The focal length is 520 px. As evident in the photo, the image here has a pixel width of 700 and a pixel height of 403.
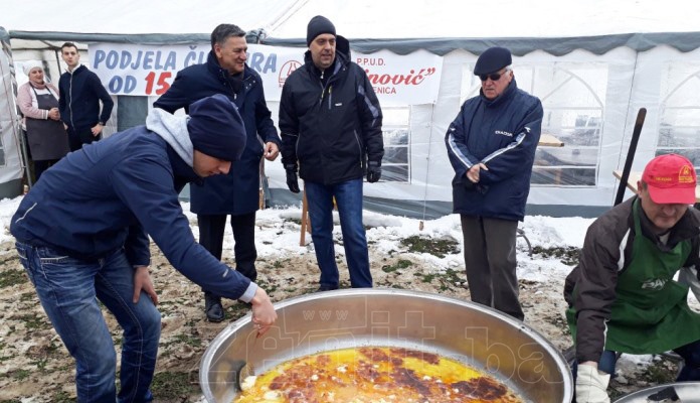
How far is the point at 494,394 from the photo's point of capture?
2.62m

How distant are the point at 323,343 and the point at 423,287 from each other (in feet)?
6.39

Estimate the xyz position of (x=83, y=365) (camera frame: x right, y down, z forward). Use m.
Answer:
(-1.13, 0.70, 2.21)

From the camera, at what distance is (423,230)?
6320 millimetres

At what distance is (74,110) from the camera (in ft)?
23.0

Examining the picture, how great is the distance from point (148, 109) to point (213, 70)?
4.17 m

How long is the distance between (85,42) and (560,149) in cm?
650

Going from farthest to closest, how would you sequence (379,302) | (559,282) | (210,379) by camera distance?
1. (559,282)
2. (379,302)
3. (210,379)

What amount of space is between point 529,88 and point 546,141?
3.23ft

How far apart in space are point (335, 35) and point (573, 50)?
3.48 meters

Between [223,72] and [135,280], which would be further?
[223,72]

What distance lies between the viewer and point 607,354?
2.57 meters

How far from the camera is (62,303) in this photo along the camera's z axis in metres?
2.11

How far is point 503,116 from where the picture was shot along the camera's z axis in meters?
3.40

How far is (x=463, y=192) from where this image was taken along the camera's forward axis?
356 cm

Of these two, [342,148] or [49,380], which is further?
[342,148]

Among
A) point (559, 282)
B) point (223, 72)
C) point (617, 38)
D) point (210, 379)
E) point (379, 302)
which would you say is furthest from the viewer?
point (617, 38)

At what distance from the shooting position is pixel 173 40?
6.76m

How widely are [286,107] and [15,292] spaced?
2925 mm

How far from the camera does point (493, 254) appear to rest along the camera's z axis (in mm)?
3480

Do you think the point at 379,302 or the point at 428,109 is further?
the point at 428,109

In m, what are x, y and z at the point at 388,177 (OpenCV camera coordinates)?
(0.52, -0.32, 6.93)

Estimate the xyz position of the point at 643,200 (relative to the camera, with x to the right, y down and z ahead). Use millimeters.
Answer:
(1261, -2, 2232)
